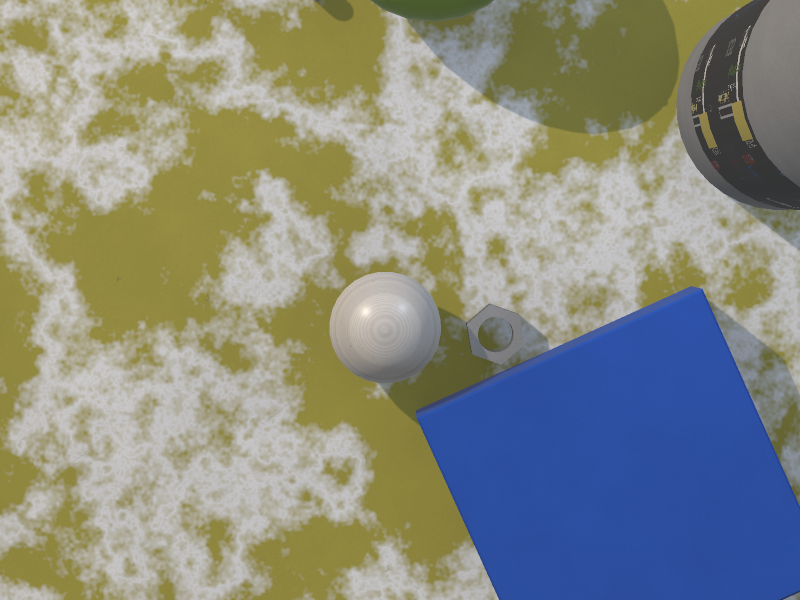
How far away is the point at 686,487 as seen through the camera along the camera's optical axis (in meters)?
0.761

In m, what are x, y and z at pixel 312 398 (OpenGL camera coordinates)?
(-0.032, -0.036, -0.791)

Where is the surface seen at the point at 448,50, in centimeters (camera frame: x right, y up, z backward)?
(1.8, 9.1, -78.6)

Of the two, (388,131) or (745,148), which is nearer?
(745,148)

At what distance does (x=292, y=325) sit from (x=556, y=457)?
10.9 centimetres

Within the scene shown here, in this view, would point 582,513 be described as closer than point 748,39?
No

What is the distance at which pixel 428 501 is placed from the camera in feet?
2.599

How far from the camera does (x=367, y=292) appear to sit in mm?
755

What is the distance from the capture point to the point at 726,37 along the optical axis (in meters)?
0.694

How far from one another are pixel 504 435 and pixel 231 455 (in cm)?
10.4

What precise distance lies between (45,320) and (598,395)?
20.3 centimetres

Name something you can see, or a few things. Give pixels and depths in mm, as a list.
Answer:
- ball [385, 327]: 750 mm

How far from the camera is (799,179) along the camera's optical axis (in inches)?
24.59

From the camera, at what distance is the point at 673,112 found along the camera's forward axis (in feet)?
2.582

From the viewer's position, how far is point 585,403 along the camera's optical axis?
0.760 m

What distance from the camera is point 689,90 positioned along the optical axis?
753 mm

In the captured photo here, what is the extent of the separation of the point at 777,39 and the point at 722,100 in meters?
0.081
